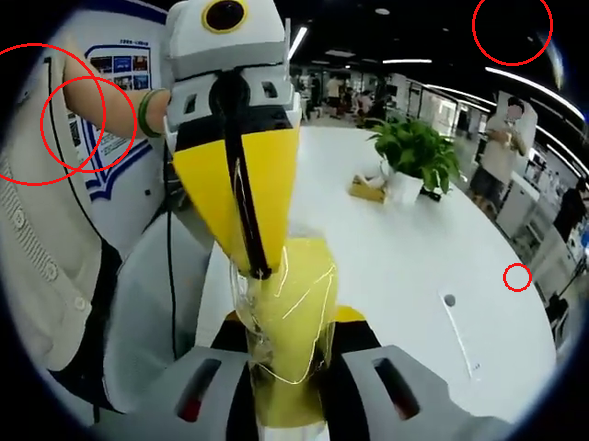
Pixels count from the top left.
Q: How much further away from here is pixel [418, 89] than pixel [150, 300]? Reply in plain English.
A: It's 359.6 cm deeper.
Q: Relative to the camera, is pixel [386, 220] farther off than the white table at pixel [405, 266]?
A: yes
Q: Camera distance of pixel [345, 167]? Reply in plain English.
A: 91.8 cm or so.
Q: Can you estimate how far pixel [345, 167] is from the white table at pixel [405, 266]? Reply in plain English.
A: Somewhere around 60.6 cm.
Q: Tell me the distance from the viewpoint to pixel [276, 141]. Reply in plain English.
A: The depth is 6.9 cm.
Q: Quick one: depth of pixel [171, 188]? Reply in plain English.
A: About 191.9 cm.
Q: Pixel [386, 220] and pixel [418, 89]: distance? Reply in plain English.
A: About 593.9 cm apart.
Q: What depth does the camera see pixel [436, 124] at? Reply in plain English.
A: I'd estimate 411.9 cm.
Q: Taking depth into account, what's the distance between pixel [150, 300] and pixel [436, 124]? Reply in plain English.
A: Around 655.4 cm.
